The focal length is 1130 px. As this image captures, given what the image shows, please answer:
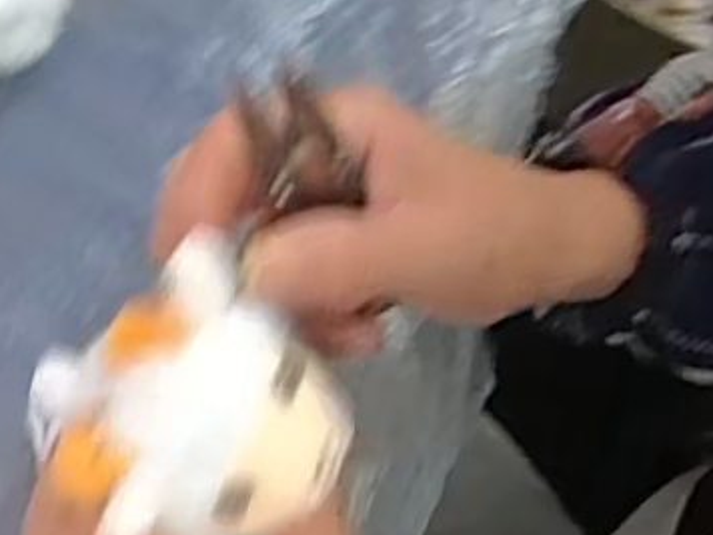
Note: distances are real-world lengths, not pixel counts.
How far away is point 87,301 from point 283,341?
0.150 metres

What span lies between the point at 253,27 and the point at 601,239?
17.5cm

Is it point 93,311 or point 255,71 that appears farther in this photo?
point 255,71

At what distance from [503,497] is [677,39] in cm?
36.1

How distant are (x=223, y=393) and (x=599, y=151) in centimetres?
15.4

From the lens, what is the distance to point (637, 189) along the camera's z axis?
0.339 m

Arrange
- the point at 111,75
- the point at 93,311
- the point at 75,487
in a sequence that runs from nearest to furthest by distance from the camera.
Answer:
the point at 75,487 < the point at 93,311 < the point at 111,75

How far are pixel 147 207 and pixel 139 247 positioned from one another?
17 millimetres

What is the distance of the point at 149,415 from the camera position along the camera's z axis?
0.249 meters

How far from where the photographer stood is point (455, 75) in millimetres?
442

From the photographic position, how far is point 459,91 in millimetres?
440

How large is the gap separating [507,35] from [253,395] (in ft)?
0.800

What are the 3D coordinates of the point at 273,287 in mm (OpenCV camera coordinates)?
(-20, 5, 271)

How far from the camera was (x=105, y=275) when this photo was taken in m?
0.397

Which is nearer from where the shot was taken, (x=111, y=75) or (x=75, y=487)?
(x=75, y=487)

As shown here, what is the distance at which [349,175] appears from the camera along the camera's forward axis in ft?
0.977

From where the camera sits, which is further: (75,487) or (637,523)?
(637,523)

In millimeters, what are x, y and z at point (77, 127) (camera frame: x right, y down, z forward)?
(-105, -53, 423)

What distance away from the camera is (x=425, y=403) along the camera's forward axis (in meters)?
0.400

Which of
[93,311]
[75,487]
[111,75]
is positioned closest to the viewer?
[75,487]

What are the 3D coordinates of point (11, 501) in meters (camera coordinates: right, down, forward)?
(-0.113, 0.077, 0.357)

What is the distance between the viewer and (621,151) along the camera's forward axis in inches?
13.53

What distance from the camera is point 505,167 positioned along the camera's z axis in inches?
12.98
